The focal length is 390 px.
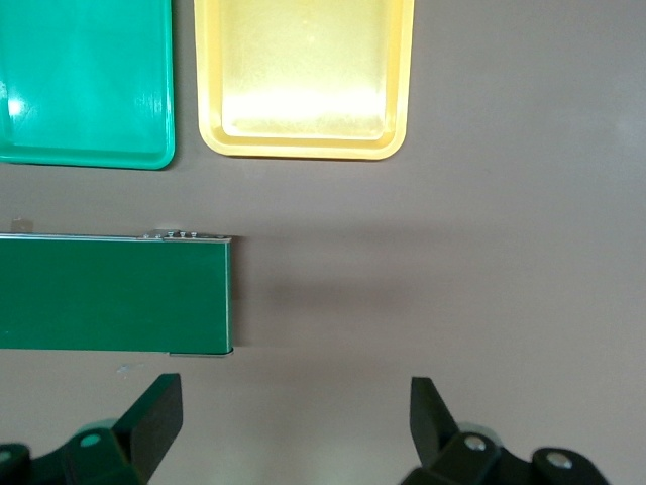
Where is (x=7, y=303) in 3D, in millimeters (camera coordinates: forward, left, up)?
(493, 405, -76)

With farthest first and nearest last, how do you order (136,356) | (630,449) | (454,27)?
(630,449)
(136,356)
(454,27)

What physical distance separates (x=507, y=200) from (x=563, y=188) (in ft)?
0.268

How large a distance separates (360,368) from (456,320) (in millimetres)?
162

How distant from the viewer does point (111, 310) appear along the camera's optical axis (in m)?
0.499

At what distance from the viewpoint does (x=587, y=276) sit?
0.574 metres

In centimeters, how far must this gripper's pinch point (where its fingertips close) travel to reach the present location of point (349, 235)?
40.0

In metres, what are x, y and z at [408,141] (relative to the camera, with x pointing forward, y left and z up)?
(0.529, -0.112, 0.138)

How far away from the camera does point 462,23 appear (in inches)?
19.66

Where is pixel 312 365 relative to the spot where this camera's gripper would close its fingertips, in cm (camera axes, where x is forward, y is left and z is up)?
(43.2, 0.9, -12.5)

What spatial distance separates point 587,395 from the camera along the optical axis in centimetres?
61.6

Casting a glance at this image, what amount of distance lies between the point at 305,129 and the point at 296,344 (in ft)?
1.019

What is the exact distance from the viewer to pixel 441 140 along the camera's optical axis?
530mm

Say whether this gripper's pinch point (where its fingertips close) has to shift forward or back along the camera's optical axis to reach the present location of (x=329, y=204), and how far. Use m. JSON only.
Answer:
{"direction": "forward", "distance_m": 0.381}

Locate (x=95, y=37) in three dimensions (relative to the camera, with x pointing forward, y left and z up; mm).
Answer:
(495, 295, 264)

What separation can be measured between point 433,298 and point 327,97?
0.322m

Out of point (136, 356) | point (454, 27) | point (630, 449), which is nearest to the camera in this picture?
point (454, 27)

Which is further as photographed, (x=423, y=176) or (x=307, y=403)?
(x=307, y=403)

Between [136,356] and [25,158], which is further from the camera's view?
[136,356]

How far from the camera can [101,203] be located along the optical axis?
53.9cm

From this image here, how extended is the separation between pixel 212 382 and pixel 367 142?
42.5 centimetres

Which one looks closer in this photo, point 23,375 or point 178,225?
point 178,225

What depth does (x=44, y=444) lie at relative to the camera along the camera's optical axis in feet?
2.021

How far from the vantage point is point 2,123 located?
20.22 inches

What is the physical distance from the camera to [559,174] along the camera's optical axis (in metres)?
0.543

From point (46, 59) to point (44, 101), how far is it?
53mm

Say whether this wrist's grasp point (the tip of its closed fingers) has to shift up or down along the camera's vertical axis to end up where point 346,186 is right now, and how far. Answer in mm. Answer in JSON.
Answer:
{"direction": "up", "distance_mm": 139}
